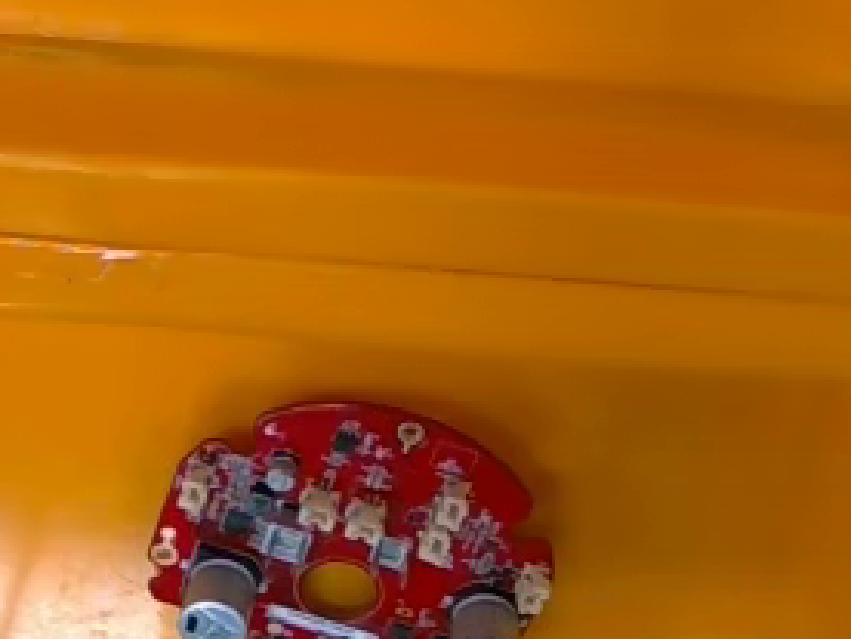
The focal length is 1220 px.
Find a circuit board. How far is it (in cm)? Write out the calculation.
Position in the image: (405, 523)
Edge pixels: (172, 493), (534, 614)
Size in pixels = sqrt((534 - 172)**2 + (614 - 493)**2) = 382 px
Physical size ~ 8.9 cm
Distance from the camera = focal length * physical size / size in pixels = 1220 * 8.9 / 382 = 28.4 cm
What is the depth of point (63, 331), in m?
0.277
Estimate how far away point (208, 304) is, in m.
0.207
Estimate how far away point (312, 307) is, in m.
0.207
